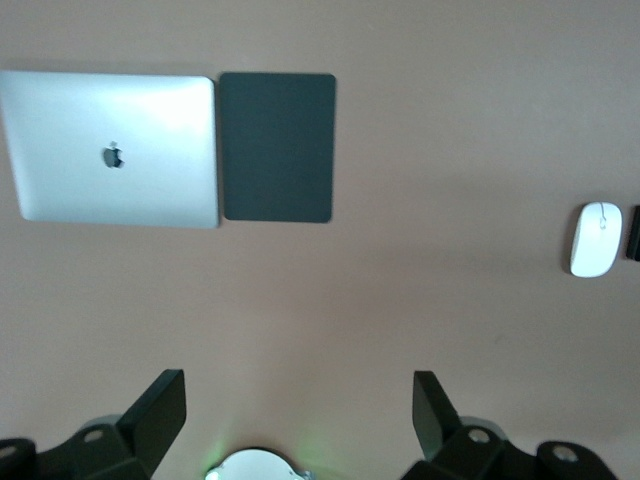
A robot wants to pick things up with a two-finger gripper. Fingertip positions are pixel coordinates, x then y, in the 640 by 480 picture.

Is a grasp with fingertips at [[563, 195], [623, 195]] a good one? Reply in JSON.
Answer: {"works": false, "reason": "misses"}

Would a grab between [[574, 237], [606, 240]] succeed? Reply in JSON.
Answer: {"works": false, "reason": "too_narrow"}

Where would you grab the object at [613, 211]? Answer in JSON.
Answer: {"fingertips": [[565, 218], [624, 221]]}

